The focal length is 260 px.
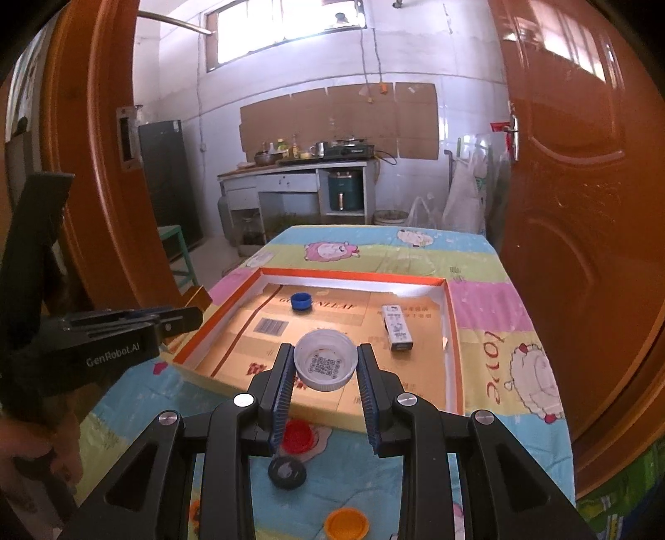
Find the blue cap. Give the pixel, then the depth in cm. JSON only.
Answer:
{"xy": [300, 301], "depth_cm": 35.4}

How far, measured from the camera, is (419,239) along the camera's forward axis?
0.566 meters

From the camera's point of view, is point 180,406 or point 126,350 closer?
point 126,350

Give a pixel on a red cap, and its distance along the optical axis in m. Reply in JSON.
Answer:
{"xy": [296, 436], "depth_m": 0.193}

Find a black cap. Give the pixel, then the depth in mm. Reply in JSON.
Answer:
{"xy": [287, 472], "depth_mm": 160}

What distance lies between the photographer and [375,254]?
0.501m

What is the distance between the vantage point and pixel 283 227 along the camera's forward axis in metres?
2.074

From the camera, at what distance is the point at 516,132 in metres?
0.627

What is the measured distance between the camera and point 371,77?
1.552 metres

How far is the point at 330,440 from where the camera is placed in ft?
0.637

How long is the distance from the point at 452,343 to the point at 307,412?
0.168 m

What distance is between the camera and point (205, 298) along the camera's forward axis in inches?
7.82

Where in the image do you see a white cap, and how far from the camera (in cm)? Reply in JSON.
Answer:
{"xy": [325, 360], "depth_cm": 11.9}

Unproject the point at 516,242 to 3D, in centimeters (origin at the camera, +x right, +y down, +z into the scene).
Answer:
(71.4, -15.8, 77.1)

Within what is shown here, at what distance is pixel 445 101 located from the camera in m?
1.478

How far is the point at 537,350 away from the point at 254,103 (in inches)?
104.26

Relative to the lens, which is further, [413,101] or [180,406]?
[413,101]

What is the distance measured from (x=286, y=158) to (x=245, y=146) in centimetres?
63.6

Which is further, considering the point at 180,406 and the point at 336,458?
the point at 180,406

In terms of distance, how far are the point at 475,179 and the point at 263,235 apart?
160.1cm

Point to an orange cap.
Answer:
[346, 524]

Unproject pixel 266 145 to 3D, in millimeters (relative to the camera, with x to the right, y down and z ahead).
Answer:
(-579, -1309, 2115)

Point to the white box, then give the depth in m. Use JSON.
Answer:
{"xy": [397, 326], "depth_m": 0.292}
